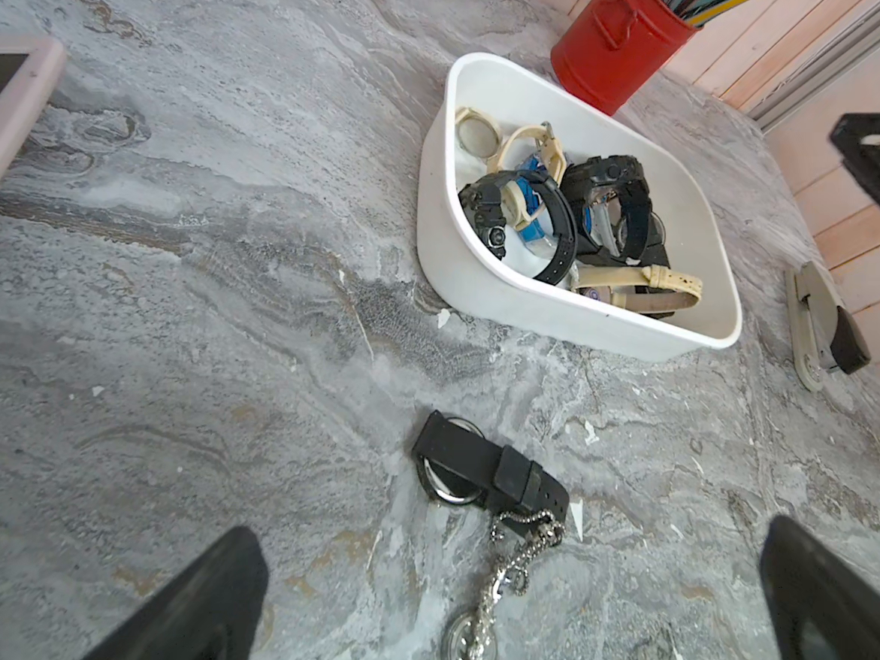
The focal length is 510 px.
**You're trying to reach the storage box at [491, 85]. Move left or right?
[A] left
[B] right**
A

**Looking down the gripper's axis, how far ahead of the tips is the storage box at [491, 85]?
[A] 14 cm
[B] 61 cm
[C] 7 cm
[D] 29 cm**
D

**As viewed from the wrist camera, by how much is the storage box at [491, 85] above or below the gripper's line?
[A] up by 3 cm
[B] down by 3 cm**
A

